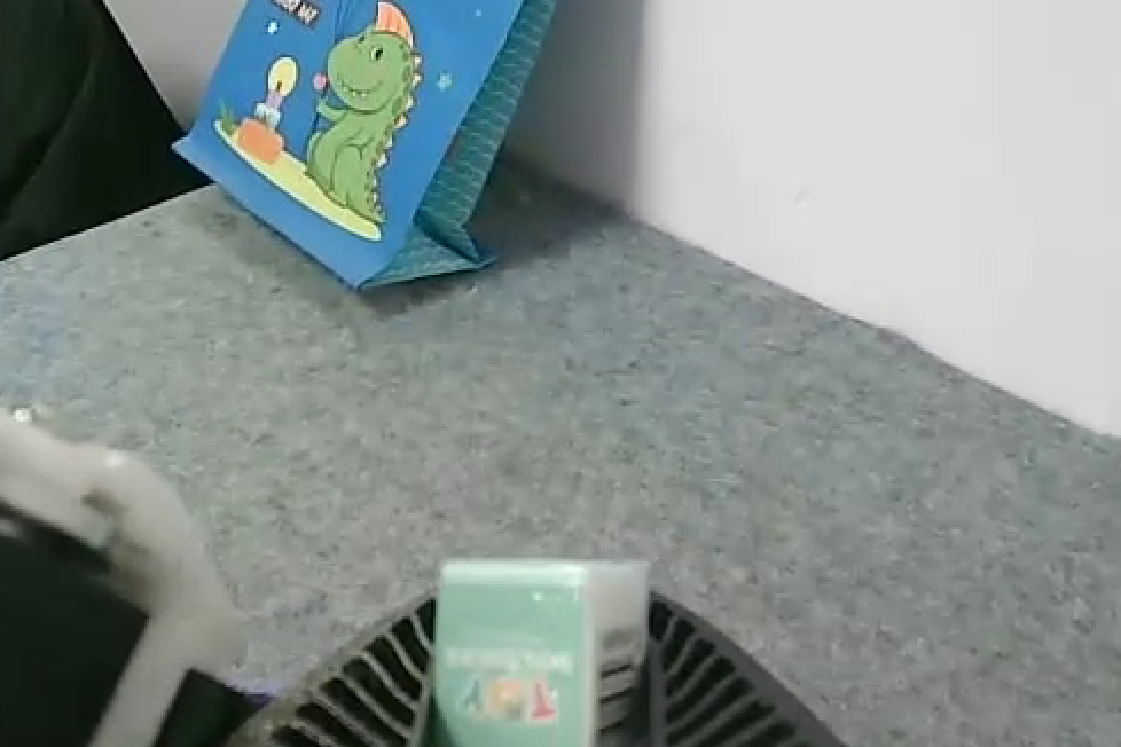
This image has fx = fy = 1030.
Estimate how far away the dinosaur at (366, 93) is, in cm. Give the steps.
Actual span ≈ 10.6 cm
Opposite edges: (339, 201), (390, 4)
Apparent span = √((390 − 339)² + (201 − 4)²) = 203 px
Distance = focal length × actual span / apparent span = 1030 × 10.6 / 203 = 53.8 cm
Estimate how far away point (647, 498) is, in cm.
40.5
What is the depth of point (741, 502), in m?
0.403
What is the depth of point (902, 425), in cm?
43.9
